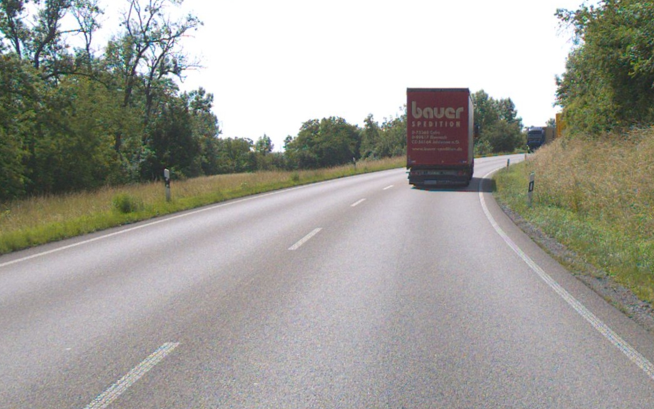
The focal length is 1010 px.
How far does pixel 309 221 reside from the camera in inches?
859

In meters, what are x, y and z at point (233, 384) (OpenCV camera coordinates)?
(-0.61, 1.13, 6.81)

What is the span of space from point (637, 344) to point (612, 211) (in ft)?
49.8

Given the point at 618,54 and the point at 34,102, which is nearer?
the point at 618,54

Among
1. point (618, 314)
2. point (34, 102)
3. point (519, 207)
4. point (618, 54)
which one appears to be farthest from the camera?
point (34, 102)

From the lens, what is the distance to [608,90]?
4228 cm

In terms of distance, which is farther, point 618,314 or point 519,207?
point 519,207

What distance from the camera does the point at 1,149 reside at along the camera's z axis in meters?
63.0

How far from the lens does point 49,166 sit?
7515 cm

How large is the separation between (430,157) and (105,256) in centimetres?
2646

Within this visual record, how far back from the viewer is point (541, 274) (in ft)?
41.8

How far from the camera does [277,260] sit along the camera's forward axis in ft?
46.6

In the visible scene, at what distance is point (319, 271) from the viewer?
13.0 meters

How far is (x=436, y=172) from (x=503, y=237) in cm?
2258

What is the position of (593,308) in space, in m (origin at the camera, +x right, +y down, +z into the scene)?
(2.65, 0.99, 9.97)

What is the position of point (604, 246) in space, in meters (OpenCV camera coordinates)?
(4.26, 0.61, 15.29)

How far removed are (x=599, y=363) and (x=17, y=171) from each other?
60408 millimetres

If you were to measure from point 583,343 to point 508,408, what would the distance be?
2297 mm

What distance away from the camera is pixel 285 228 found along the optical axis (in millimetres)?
19942

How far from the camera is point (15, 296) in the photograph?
11102 millimetres

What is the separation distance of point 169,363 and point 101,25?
75278 millimetres

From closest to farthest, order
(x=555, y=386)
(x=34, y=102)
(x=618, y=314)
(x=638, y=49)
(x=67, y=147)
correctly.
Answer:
(x=555, y=386)
(x=618, y=314)
(x=638, y=49)
(x=34, y=102)
(x=67, y=147)
